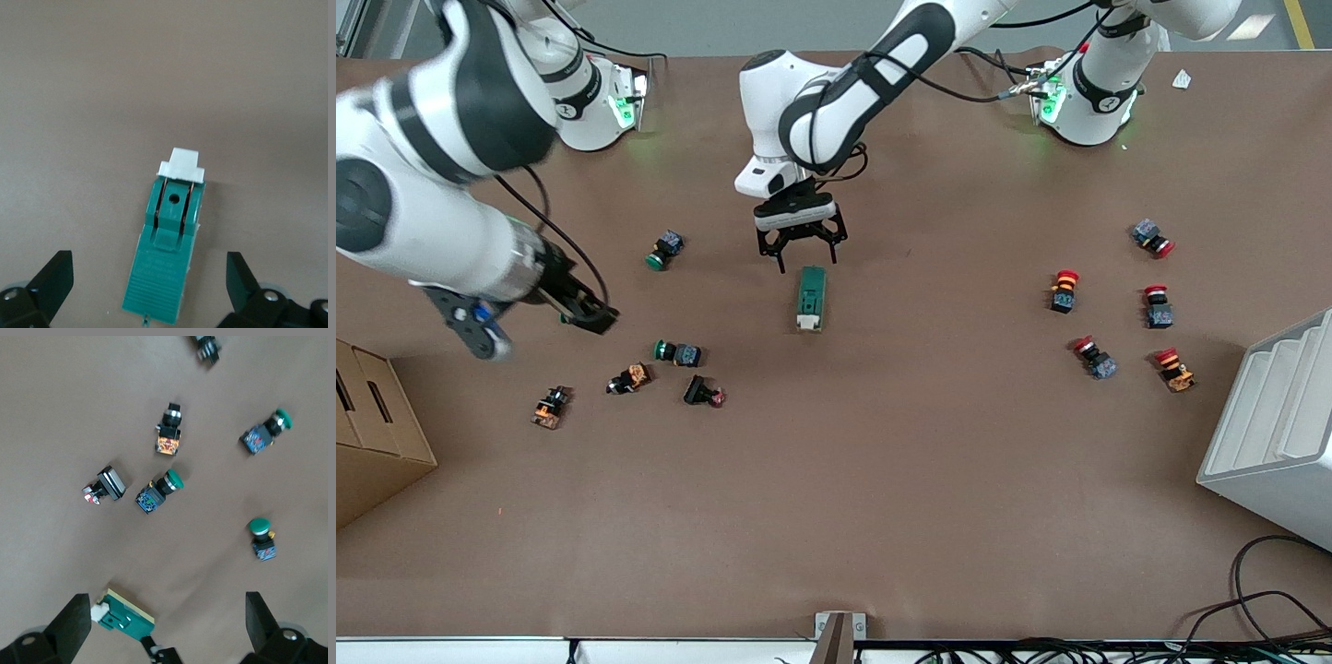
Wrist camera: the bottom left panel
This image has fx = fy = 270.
the switch at (x=126, y=616) lateral offset from jaws (cm; use signs: + is right) ... -9.8
